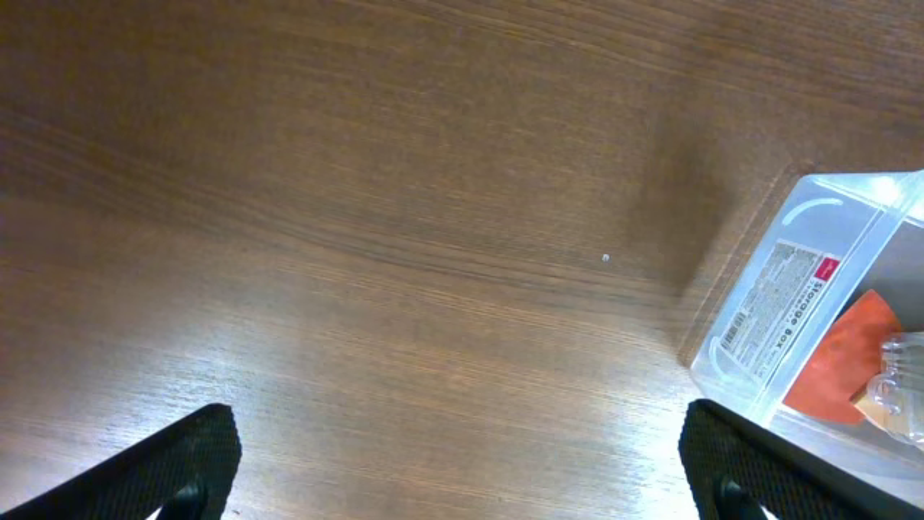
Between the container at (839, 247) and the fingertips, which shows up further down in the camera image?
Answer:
The fingertips
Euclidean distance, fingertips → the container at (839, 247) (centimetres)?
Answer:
Roughly 25.2 cm
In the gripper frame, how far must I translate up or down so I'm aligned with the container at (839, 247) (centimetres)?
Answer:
Down: 2.9 cm
